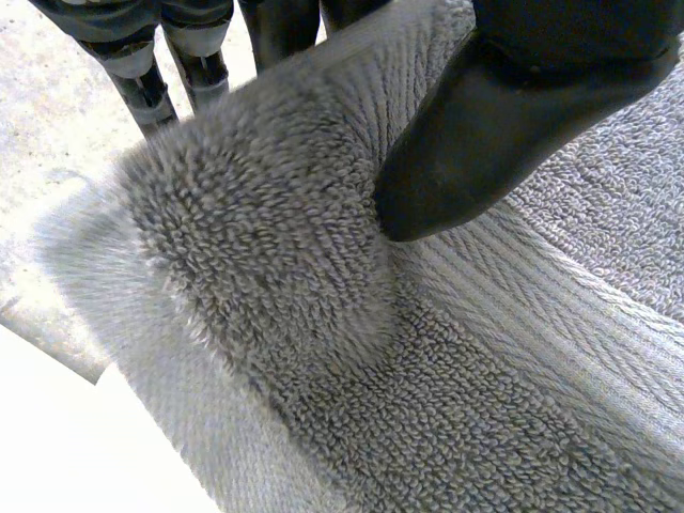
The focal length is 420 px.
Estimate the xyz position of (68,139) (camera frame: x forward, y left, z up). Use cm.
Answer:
(49.3, 32.5, 14.3)

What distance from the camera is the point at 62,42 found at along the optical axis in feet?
1.540

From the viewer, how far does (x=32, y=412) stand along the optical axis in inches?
16.59

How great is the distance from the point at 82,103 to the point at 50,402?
34.3cm

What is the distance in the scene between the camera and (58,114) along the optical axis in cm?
48.4

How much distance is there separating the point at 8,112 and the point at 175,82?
18.3 cm

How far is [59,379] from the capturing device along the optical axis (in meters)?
0.499

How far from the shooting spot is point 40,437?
402mm

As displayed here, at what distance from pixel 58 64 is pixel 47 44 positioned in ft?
0.070

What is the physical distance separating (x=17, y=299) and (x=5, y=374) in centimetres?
11.4

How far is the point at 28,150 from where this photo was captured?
0.480 meters

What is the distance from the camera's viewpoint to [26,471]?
1.178 ft

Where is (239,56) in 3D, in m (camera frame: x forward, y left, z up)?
(0.549, 0.136, 0.269)

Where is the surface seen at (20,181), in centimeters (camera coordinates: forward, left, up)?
(48.4, 37.5, 9.2)

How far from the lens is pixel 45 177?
0.492 metres

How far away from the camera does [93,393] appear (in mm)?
522

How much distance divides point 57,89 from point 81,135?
0.053m
